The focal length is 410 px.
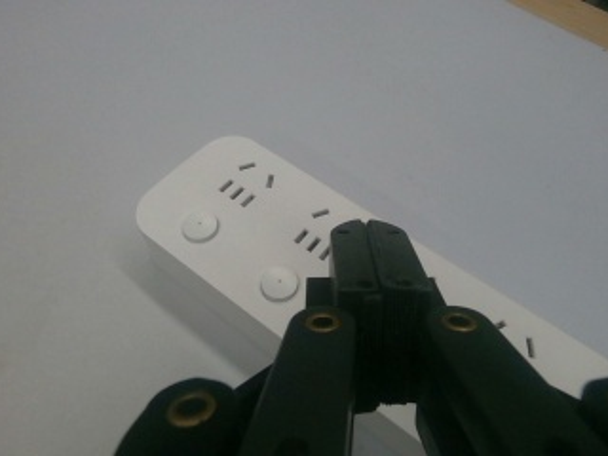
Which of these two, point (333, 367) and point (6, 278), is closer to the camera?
point (333, 367)

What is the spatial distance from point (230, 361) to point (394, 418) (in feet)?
0.25

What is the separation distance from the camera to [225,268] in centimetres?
16.2

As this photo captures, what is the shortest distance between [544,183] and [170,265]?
20.9 cm

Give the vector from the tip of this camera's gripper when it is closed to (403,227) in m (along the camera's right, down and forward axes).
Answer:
(0.039, -0.007, 0.102)

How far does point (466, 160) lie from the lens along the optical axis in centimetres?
24.1

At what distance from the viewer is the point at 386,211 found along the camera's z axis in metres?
0.22

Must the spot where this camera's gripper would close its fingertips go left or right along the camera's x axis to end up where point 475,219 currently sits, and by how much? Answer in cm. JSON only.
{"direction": "right", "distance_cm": 8.0}

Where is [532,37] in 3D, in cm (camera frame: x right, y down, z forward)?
(17.7, -14.8, 31.1)

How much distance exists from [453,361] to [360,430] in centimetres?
11.4

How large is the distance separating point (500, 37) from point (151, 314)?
1.022 ft

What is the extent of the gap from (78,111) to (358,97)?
16.9 cm

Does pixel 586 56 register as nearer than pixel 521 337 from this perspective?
No

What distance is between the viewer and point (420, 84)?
27.5cm

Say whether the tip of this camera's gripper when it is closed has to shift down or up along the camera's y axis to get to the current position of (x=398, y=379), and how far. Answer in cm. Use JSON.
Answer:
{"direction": "down", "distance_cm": 2.2}

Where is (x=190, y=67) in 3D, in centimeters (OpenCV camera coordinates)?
(-7.4, -10.5, 27.2)

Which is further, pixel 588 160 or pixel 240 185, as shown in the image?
pixel 588 160

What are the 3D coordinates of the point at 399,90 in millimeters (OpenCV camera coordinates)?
(64, -91, 271)

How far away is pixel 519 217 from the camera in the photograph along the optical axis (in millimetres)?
221

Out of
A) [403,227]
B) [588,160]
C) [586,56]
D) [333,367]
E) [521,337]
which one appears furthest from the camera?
[586,56]

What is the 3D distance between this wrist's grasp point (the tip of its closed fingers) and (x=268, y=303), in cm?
5.5

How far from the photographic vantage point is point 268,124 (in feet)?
0.81

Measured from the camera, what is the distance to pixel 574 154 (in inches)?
9.78

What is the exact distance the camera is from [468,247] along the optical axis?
209 millimetres

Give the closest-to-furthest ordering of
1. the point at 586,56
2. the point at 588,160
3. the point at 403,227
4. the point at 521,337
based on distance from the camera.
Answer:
1. the point at 521,337
2. the point at 403,227
3. the point at 588,160
4. the point at 586,56

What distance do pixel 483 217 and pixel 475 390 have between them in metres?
0.18

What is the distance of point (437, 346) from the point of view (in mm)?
65
